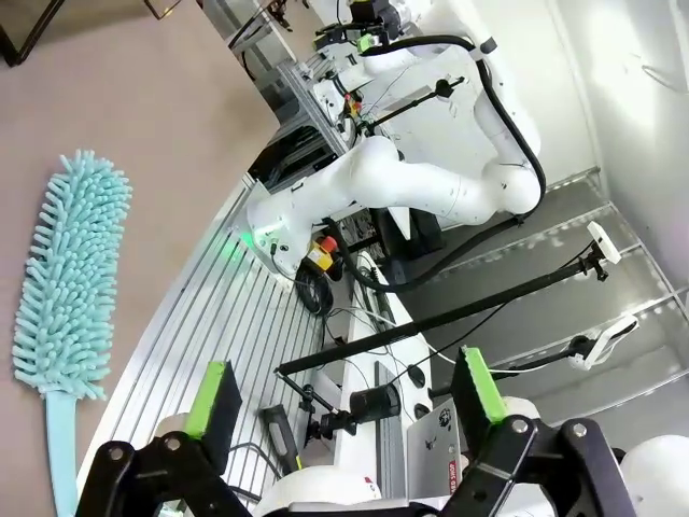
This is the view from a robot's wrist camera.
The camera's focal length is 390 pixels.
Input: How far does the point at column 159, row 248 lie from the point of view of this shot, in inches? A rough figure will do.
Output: about 20 in
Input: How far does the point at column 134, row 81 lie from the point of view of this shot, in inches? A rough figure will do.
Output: about 21 in
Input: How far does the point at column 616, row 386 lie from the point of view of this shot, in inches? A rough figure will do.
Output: about 90 in
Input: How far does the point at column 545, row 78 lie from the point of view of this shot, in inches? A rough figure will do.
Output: about 122 in
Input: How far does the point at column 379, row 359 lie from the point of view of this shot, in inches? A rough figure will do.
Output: about 48 in
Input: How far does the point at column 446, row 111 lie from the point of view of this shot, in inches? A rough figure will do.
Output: about 123 in
